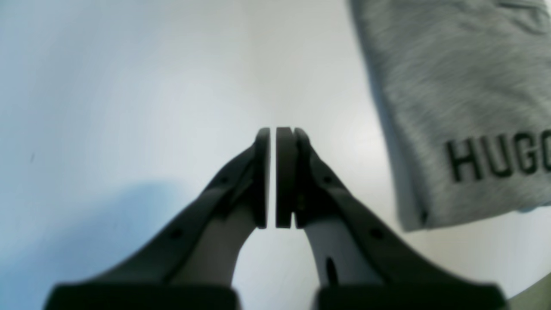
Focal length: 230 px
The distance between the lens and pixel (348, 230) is six centimetres.
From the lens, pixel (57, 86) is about nineteen centimetres away.
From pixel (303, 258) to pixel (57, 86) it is twenty-four centimetres.
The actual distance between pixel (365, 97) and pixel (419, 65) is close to six centimetres.
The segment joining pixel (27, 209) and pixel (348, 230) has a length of twenty-four centimetres.
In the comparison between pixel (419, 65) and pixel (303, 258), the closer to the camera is pixel (303, 258).
